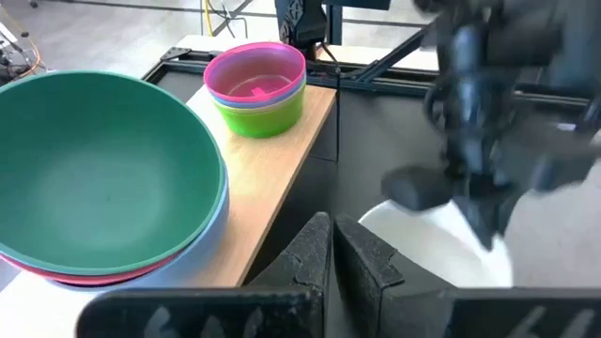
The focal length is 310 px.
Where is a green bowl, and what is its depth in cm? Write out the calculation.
Position in the image: (259, 122)
Opposite edges: (225, 121), (303, 108)
Span in pixels = sqrt((303 - 225)**2 + (121 - 108)**2) = 79 px
Actual span ~ 9.2 cm
Depth = focal length * actual span / span in pixels = 310 * 9.2 / 79 = 36.1 cm
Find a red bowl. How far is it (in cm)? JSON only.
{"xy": [92, 281], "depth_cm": 17.5}
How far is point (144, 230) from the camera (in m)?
0.25
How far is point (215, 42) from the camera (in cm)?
83.5
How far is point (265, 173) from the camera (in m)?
0.33
